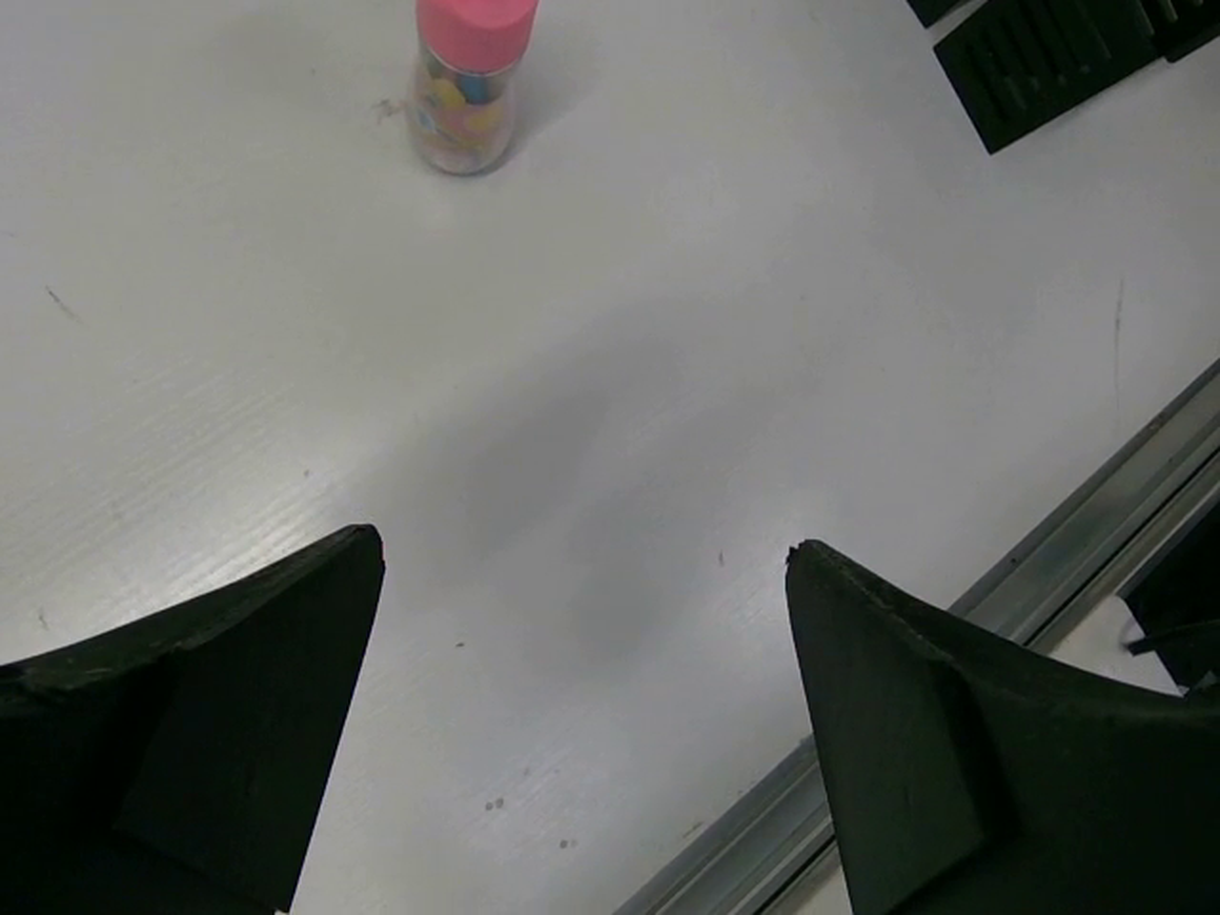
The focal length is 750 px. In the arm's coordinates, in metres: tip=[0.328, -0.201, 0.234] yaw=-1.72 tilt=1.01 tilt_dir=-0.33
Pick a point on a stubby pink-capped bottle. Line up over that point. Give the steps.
Stubby pink-capped bottle: pixel (471, 39)
Spot straight below the gripper: (472, 544)
Error right in the image ≈ -0.016 m
Error up in the image ≈ 0.174 m
Image right, in the arm's axes = (cos(yaw), sin(yaw)) = (cos(-1.72), sin(-1.72)) = (-0.149, -0.989)
Image up, in the arm's axes = (-sin(yaw), cos(yaw)) = (0.989, -0.149)
Move = error right · image right + error up · image up = -0.016 · (-0.149, -0.989) + 0.174 · (0.989, -0.149) = (0.174, -0.010) m
Goal = tip + move = (0.328, -0.201) + (0.174, -0.010) = (0.502, -0.211) m
Length of the move = √(0.174² + (-0.010)²) = 0.174 m
Lined up to begin with (within 0.02 m)? 0.174 ≥ 0.02, so no
